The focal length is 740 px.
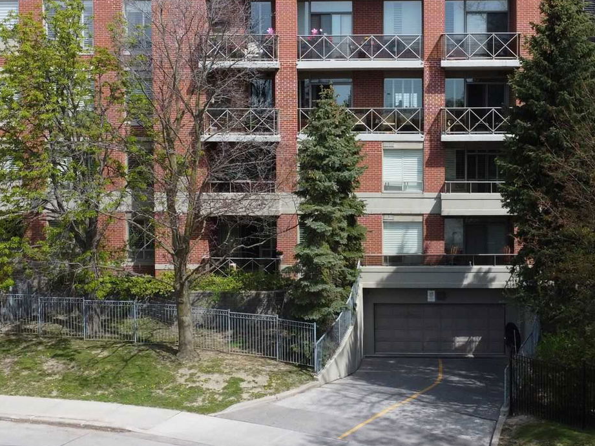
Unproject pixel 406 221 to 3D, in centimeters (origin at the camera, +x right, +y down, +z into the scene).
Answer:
(450, -6, 3024)

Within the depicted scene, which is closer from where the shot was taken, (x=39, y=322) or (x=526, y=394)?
(x=526, y=394)

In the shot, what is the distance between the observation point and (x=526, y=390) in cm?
1871

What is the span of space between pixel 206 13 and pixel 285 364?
11.3m

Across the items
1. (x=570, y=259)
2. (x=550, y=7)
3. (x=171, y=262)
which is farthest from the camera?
(x=171, y=262)

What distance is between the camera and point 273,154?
2958cm

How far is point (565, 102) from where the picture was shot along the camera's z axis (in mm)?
21793

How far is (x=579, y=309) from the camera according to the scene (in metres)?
19.7

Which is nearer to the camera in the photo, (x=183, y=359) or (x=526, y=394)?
(x=526, y=394)

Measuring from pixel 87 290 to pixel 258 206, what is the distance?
6.47m

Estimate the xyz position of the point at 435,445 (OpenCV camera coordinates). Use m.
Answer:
(3.13, 5.04, 16.87)

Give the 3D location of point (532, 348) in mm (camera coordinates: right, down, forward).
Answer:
(7854, 4203, 24487)

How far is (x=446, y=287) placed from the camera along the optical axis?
29.6 metres

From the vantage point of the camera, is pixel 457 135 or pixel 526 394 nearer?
pixel 526 394

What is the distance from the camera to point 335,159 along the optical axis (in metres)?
24.2

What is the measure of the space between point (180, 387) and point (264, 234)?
9198mm

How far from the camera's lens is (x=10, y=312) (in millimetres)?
26435

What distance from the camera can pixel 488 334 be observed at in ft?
99.3

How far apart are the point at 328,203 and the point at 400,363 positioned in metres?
7.56

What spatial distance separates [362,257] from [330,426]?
1019 cm

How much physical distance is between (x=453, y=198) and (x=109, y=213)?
13.5 meters

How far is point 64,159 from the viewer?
84.4 ft

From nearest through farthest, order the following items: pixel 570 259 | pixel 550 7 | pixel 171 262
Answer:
pixel 570 259 → pixel 550 7 → pixel 171 262
